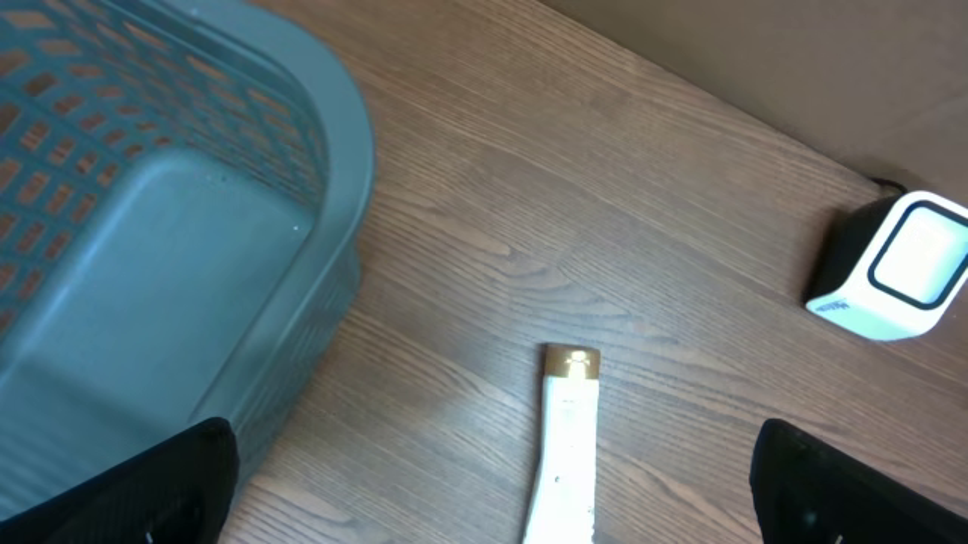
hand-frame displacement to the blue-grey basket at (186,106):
left 202 mm, up 29 mm, forward 273 mm
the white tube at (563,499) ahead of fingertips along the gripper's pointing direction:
221 mm
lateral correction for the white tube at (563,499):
right 66 mm
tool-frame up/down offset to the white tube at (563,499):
down 286 mm
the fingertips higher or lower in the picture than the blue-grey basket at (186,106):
lower
